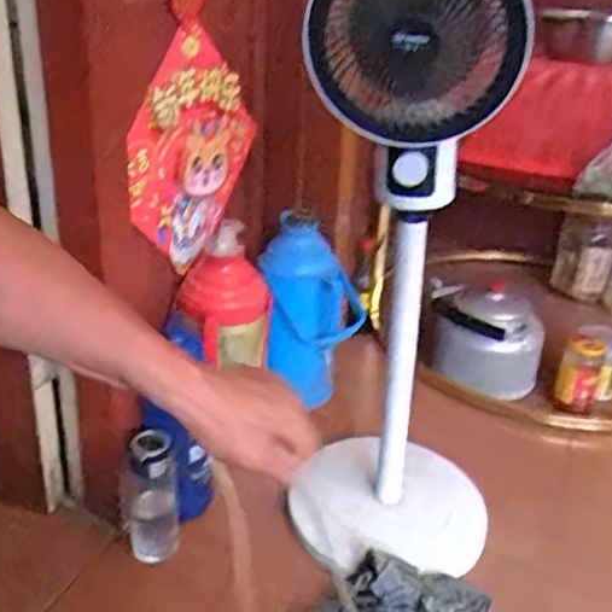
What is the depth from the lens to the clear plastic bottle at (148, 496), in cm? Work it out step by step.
Edges: (144, 429), (154, 564)
Physical span parallel to the image plane ≈ 19.2 cm
Span in the image = √((154 − 144)² + (564 − 429)²) = 135 px
Focal length ≈ 690 px
Distance from the camera = focal length × physical span ÷ span in the image = 690 × 19.2 ÷ 135 = 98.1 cm
